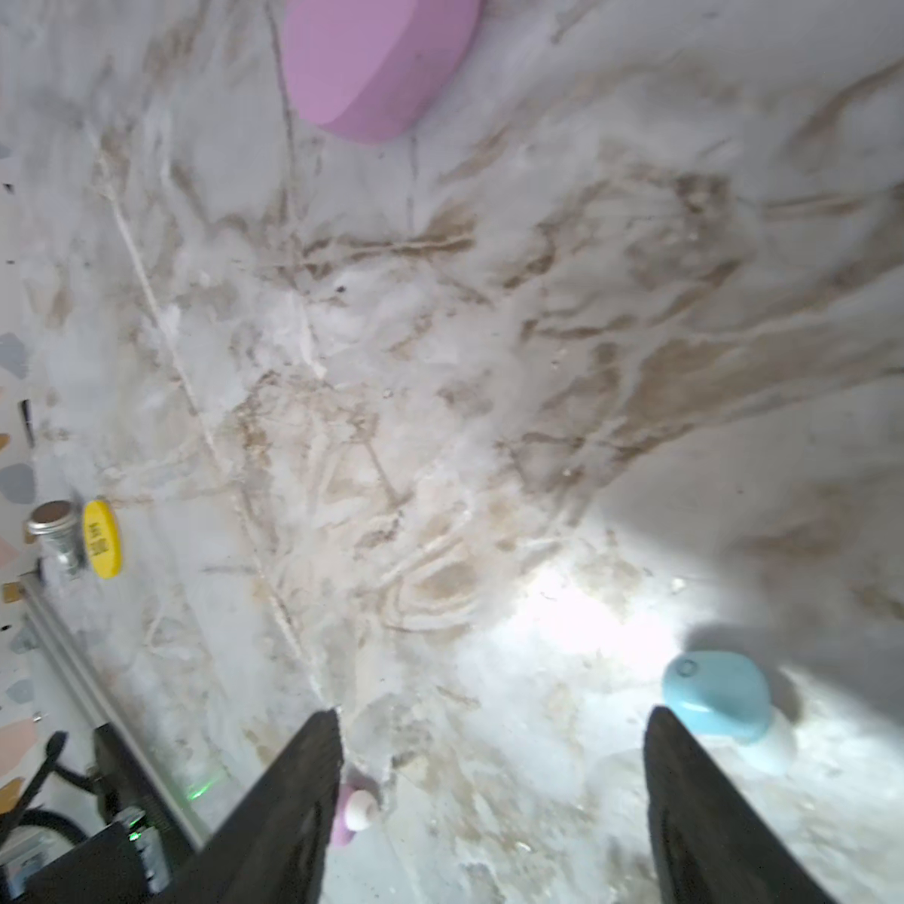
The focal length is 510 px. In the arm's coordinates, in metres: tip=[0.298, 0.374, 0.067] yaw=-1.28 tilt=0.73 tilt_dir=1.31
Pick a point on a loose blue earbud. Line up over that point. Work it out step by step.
Loose blue earbud: at (715, 691)
Where the gripper would land: (603, 641)
Error right in the picture: about 0.029 m
Error up in the picture: about 0.001 m
Picture right, in the arm's axes = (cos(yaw), sin(yaw)) = (cos(-1.28), sin(-1.28)) = (0.287, -0.958)
Picture up, in the arm's axes = (-sin(yaw), cos(yaw)) = (0.958, 0.287)
Move = error right * picture right + error up * picture up = 0.029 * (0.287, -0.958) + 0.001 * (0.958, 0.287) = (0.009, -0.027) m
Target = tip + move = (0.298, 0.374) + (0.009, -0.027) = (0.307, 0.347) m
Length of the move = sqrt(0.009^2 + (-0.027)^2) = 0.028 m
Lined up to begin with (within 0.02 m)? 0.028 >= 0.02, so no
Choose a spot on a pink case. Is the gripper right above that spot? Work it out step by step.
Pink case: at (377, 63)
Where the gripper would land: (603, 641)
Error right in the picture: about -0.049 m
Error up in the picture: about 0.134 m
Picture right, in the arm's axes = (cos(yaw), sin(yaw)) = (cos(-1.28), sin(-1.28)) = (0.287, -0.958)
Picture up, in the arm's axes = (-sin(yaw), cos(yaw)) = (0.958, 0.287)
Move = error right * picture right + error up * picture up = -0.049 * (0.287, -0.958) + 0.134 * (0.958, 0.287) = (0.114, 0.085) m
Target = tip + move = (0.298, 0.374) + (0.114, 0.085) = (0.412, 0.459) m
Length of the move = sqrt(0.114^2 + 0.085^2) = 0.142 m
Lined up (within 0.02 m)? 0.142 >= 0.02, so no
